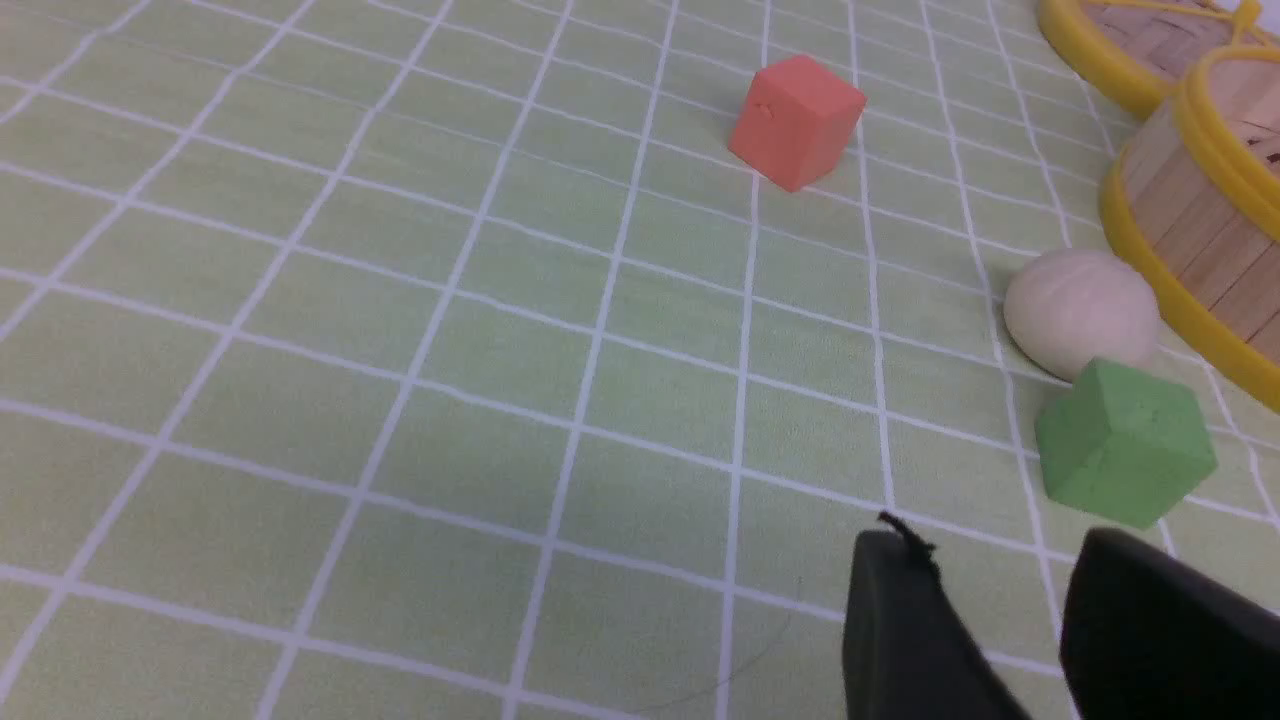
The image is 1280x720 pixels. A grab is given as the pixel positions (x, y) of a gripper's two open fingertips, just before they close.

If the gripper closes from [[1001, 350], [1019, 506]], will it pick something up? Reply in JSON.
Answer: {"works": false, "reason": "misses"}

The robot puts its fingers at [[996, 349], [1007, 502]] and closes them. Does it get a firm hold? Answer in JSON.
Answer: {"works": false, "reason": "misses"}

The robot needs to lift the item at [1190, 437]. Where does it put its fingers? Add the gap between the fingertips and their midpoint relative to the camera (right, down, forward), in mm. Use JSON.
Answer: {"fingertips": [[1051, 364], [1127, 553]], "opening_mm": 79, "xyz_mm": [144, 26, 297]}

